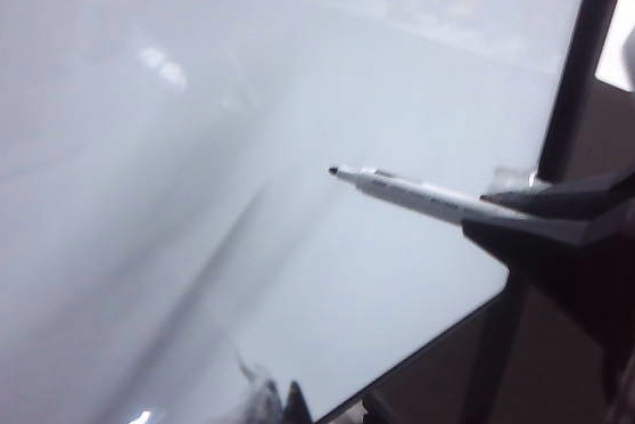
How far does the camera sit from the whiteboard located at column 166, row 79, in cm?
About 25.4 cm.
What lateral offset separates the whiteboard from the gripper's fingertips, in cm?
7.2 cm to the left.
